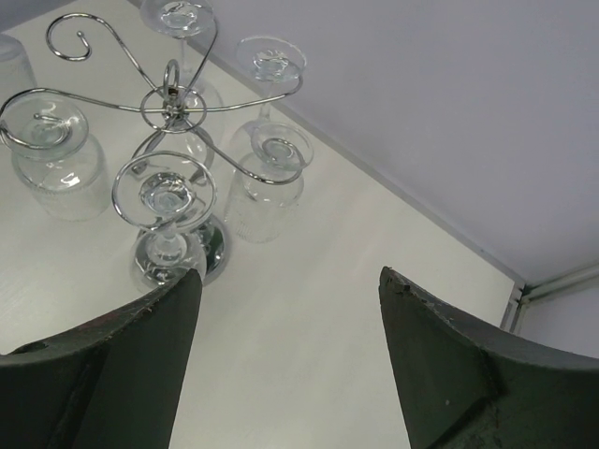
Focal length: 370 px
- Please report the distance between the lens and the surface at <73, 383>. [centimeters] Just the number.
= 6.4
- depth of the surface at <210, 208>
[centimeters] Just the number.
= 26.6
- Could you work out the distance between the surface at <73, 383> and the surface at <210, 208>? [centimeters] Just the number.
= 20.8
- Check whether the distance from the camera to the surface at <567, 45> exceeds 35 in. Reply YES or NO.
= NO
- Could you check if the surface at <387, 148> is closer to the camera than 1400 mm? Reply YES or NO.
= YES
